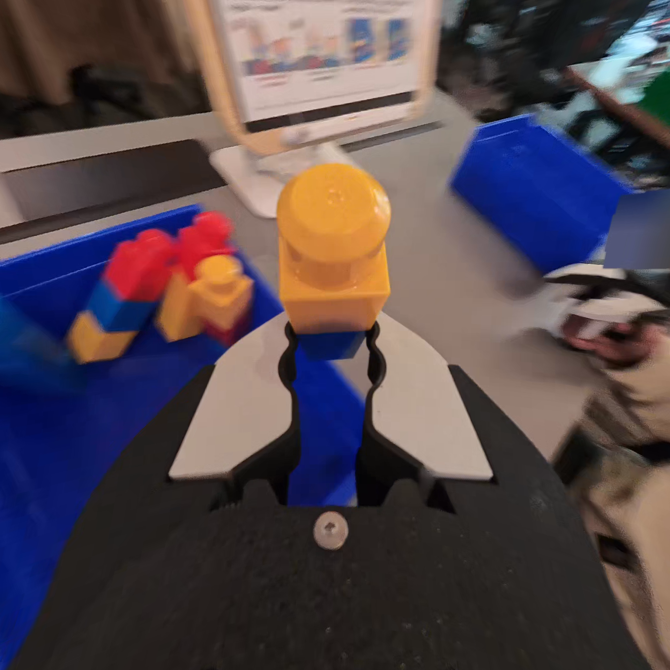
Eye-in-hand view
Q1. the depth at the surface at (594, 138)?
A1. Around 2.24 m.

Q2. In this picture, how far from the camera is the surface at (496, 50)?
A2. Around 3.17 m.

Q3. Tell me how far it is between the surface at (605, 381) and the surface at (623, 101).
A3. Around 1.57 m.

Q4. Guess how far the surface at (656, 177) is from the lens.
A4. Around 2.51 m.

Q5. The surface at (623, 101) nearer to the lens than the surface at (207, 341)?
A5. Nope.

